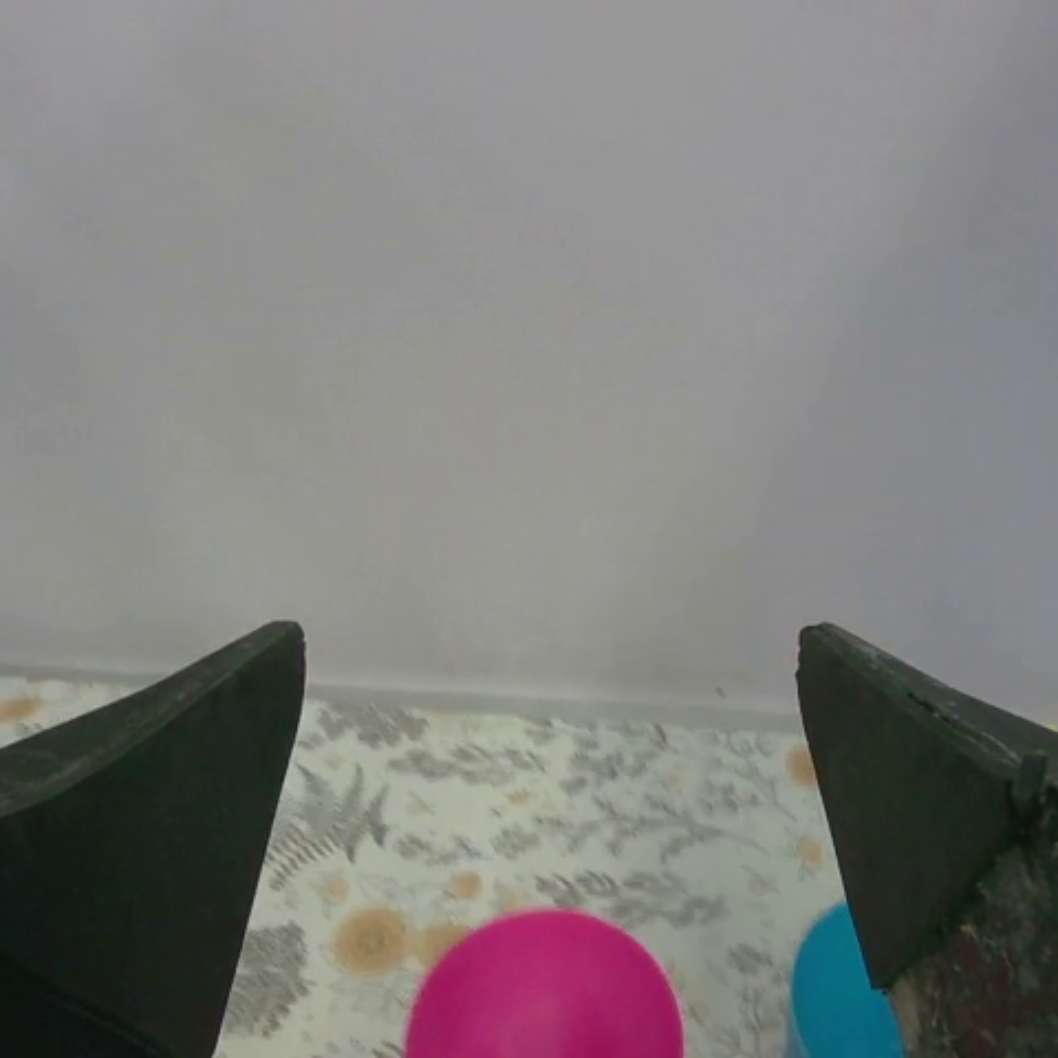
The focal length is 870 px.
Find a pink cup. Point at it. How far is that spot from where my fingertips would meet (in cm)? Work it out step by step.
Where the fingertips would meet: at (548, 646), depth ≈ 14.9 cm
Pink cup: at (541, 981), depth ≈ 29.4 cm
Ahead = object depth - fingertip depth = 29.4 - 14.9 = 14.5 cm
Right of the fingertips ≈ -0.3 cm
Down from the fingertips ≈ 13.3 cm
Total distance = √(ahead² + right² + down²) = √(14.5² + (-0.3)² + 13.3²) = 19.7 cm
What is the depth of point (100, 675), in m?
0.663
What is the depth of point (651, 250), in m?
0.460
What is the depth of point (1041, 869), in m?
0.075
